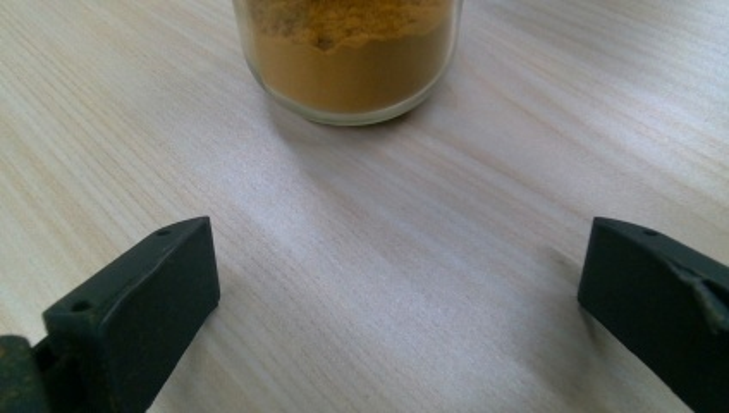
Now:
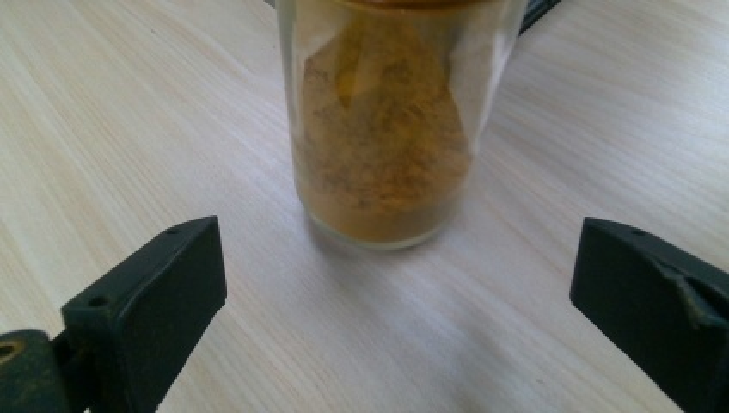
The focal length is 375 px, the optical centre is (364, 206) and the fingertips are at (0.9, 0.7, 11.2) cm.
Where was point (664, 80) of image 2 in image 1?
out of view
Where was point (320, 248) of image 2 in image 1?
[284, 138]
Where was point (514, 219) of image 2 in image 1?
[514, 93]
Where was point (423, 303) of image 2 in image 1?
[411, 187]
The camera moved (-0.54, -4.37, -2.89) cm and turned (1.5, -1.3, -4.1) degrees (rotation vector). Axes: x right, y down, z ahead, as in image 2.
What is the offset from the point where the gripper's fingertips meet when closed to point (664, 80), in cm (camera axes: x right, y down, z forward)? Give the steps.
Same point in image 1: out of view, so can't triangulate
Depth: about 22.1 cm
Right of the camera: about 17.9 cm
Down from the camera: about -7.5 cm
From the fingertips = (right, down, depth) - fingertips = (17.9, -7.5, 22.1) - (0.9, 0.7, 11.2) = (17.0, -8.2, 10.9) cm
Between the fingers? no
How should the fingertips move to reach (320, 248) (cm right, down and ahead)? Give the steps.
Same point in image 1: (284, 138)
Lens distortion: small
Without the rotation = (284, 138) rotated by (-1.5, 1.3, 4.1) degrees = (298, 143)
Parallax in y = 143 - 248 = -105 px
Pixels from centre = 143 - 206 = -63 px
Depth = (focal length * move down - pixels from centre * move ahead) / parallax = (375 * (-4.37) - (-63) * (-2.89)) / (-105) = (-1638.75 - 182.07) / (-105) = -1820.82 / (-105) = 17.3 cm
Right of the camera = (x - centre x) * depth / focal length = (320 - 364) * 17.3 / 375 = -2.0 cm
Down from the camera = (y - centre y) * depth / focal length = (248 - 206) * 17.3 / 375 = 1.9 cm
From the fingertips = (right, down, depth) - fingertips = (-2.0, 1.9, 17.3) - (0.9, 0.7, 11.2) = (-2.9, 1.2, 6.1) cm
Between the fingers? no
